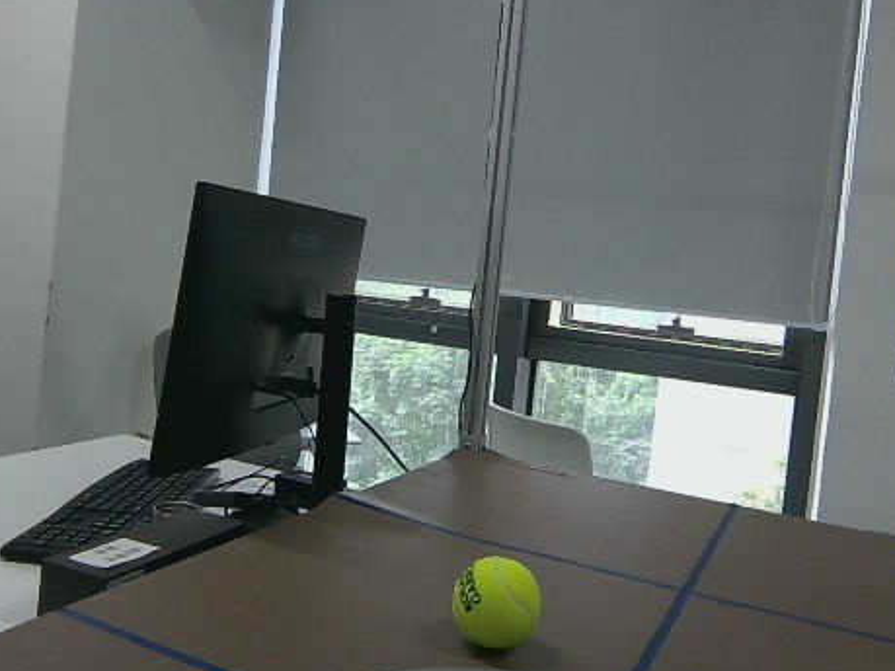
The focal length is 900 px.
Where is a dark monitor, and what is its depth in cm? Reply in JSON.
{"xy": [268, 283], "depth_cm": 110.3}
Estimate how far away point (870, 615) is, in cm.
85.1
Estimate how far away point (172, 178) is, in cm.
250.8
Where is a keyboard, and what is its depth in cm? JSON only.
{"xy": [119, 498], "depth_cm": 123.0}
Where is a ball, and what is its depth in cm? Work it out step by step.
Location: (496, 599)
Endpoints: (453, 602), (539, 602)
Size in pixels = 539 - 453 = 86 px
Actual size ≈ 6.5 cm
Depth = focal length · actual size / size in pixels = 900 · 6.5 / 86 = 68.0 cm
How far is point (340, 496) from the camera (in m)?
1.045
